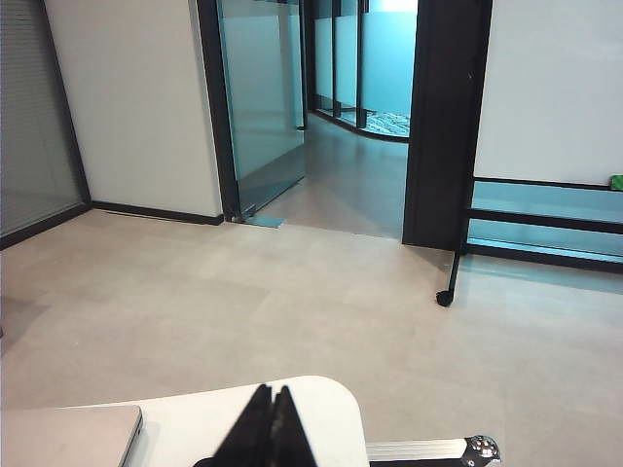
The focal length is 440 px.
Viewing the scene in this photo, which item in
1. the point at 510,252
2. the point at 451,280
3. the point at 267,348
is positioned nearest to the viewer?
the point at 267,348

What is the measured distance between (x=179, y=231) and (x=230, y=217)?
0.961 feet

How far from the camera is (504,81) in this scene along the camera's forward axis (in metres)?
1.568

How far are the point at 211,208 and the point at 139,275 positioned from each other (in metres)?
0.632

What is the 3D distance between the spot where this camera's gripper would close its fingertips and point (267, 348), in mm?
1493

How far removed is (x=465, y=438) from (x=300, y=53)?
2.893m

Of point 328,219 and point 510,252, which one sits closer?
point 510,252

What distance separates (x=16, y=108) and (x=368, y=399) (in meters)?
2.299

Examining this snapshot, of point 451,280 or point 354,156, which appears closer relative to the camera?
point 451,280

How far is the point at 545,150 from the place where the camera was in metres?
1.613

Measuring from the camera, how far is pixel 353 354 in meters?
1.496

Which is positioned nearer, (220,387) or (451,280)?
(220,387)

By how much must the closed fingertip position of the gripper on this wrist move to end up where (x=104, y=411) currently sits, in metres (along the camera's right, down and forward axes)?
(-0.179, 0.121, 0.298)

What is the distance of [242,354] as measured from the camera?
1.510 meters

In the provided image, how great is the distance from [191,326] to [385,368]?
73.7cm

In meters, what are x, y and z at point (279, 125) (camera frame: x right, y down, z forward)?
(-0.245, -0.696, 2.903)

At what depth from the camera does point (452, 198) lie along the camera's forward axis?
2064 millimetres

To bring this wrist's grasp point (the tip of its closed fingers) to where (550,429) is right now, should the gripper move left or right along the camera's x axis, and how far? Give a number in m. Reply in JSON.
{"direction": "right", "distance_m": 0.639}

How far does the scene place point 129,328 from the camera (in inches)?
65.34

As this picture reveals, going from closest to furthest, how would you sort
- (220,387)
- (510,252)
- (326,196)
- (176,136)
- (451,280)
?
(220,387), (451,280), (510,252), (176,136), (326,196)

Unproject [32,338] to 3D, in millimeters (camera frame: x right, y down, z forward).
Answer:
(-1040, 388, 1624)

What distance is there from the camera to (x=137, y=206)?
2708 mm

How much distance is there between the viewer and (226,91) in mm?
2262

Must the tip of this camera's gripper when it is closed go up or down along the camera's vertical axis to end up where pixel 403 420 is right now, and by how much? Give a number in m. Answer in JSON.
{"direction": "down", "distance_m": 0.490}

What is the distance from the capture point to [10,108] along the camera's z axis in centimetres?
228.8

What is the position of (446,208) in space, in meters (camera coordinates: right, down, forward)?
(0.611, -0.111, 2.096)

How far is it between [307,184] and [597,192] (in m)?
1.883
